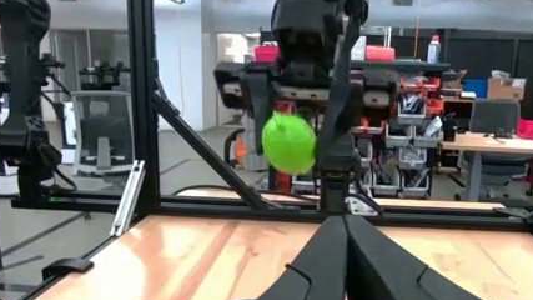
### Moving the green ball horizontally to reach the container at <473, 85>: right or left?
right

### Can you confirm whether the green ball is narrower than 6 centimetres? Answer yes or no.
yes

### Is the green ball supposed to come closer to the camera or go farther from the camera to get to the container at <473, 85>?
farther

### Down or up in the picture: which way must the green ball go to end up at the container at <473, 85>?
up

